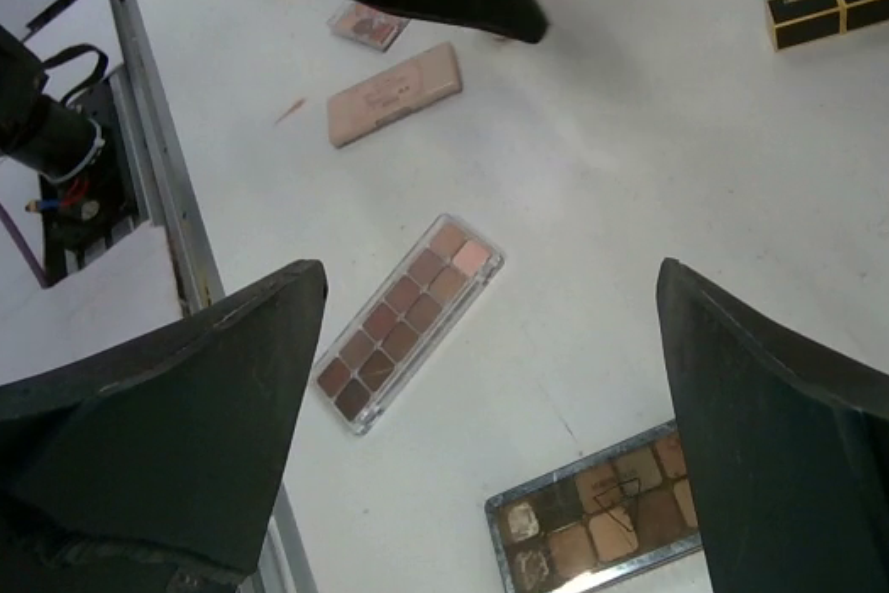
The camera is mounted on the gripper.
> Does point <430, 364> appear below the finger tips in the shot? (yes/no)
yes
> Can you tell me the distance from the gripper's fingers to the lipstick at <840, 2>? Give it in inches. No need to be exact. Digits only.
12
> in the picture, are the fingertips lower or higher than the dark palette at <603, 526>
higher
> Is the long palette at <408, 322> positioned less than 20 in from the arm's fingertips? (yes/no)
yes
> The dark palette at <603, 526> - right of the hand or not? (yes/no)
yes
